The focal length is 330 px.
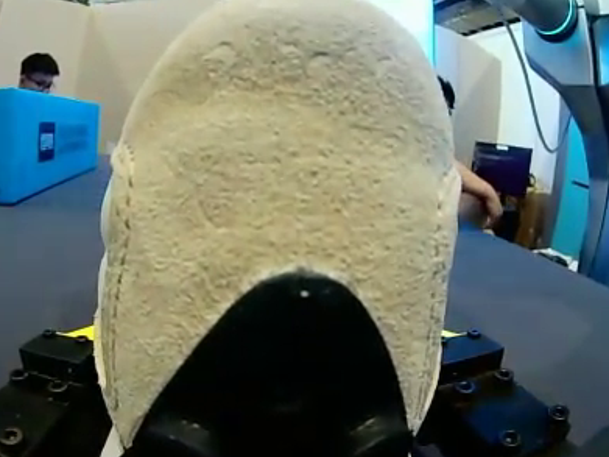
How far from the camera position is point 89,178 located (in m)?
0.487

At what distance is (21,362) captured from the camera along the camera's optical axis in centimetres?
9.4

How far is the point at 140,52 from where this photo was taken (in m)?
1.976

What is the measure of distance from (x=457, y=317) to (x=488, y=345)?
4.72 inches

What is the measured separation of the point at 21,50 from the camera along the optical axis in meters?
1.458

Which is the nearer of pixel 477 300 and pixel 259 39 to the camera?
pixel 259 39

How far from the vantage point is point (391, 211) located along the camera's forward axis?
0.068 metres

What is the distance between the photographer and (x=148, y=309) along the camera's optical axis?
0.061 meters

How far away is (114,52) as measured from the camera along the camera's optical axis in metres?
1.938

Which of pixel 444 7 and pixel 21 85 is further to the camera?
pixel 444 7

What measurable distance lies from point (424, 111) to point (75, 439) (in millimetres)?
115

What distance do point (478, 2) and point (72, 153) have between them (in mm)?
4108

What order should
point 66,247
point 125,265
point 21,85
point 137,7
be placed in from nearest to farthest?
point 125,265 → point 66,247 → point 21,85 → point 137,7

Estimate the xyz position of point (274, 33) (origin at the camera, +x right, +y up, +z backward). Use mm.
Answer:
(-6, 42, -62)

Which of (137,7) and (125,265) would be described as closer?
(125,265)

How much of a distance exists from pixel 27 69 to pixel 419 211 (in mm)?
1760

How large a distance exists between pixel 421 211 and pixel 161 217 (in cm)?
5.6

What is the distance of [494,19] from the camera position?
2.788 meters

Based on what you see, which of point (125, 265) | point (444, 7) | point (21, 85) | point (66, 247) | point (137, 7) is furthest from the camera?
point (444, 7)

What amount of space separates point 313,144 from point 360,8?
0.037m

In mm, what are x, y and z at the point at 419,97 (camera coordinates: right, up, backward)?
(28, 30, -71)

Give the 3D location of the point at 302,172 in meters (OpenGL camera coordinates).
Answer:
(0.000, 0.011, -0.065)

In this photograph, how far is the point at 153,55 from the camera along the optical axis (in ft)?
6.559
